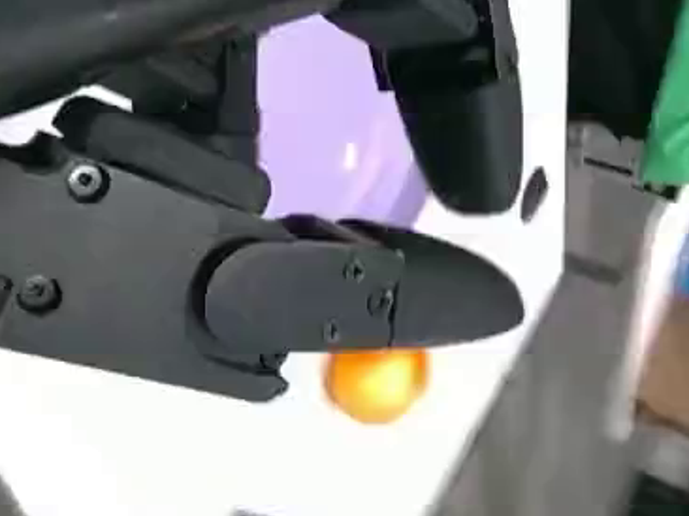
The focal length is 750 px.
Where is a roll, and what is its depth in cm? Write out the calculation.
Pixel: (379, 381)
Opposite edges: (322, 387), (426, 387)
Apparent span = 426 − 322 = 104 px
Real span ≈ 6.7 cm
Depth = focal length × real span / apparent span = 750 × 6.7 / 104 = 48.3 cm
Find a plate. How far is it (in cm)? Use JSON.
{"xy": [334, 125], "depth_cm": 39.9}
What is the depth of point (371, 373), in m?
0.45
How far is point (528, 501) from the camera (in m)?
3.71
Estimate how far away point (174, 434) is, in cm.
35.8
